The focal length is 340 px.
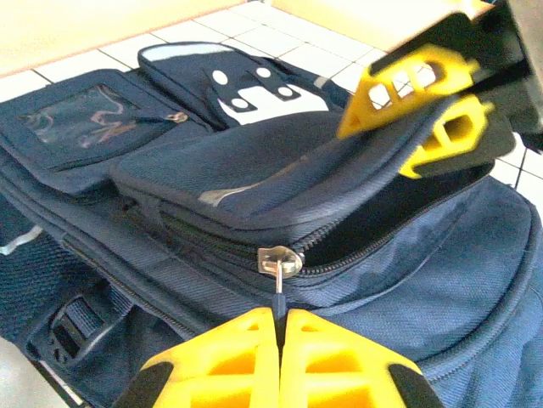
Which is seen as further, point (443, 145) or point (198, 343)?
point (443, 145)

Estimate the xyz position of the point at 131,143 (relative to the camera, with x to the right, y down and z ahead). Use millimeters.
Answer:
(-105, -48, 255)

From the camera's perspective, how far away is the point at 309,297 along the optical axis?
0.370 feet

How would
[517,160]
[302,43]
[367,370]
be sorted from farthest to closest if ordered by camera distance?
[302,43], [517,160], [367,370]

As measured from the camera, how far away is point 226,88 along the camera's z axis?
313 millimetres

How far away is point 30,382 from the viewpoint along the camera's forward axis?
0.701 feet

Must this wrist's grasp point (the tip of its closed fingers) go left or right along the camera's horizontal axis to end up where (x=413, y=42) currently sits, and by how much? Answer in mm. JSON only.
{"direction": "right", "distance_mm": 53}

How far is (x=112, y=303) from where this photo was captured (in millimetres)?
204

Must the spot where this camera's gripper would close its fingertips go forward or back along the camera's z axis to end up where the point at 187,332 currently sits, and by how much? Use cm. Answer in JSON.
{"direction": "forward", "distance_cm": 3.5}

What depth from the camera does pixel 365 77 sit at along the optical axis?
5.58 inches

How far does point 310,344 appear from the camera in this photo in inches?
2.82

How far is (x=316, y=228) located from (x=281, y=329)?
0.036m

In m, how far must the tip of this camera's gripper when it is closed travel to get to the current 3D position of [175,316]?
0.056

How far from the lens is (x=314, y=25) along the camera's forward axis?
0.692 metres

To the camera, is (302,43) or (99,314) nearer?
(99,314)

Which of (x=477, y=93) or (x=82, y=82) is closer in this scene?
(x=477, y=93)

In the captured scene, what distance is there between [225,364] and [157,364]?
0.016 m

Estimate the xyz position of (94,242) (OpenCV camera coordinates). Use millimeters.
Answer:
(-89, 19, 170)

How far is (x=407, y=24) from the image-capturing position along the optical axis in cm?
64.8

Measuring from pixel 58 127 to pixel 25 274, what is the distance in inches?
4.63

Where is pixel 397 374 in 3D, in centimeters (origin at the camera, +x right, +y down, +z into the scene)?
(2.3, 3.1, 6.1)

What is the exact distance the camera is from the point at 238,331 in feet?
0.253

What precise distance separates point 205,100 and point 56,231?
16.5cm

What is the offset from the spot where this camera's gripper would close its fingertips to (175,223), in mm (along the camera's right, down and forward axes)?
(-39, -27, 40)

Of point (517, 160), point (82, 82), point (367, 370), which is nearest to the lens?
point (367, 370)

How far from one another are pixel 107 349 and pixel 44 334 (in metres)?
0.040

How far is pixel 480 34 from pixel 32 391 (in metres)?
0.301
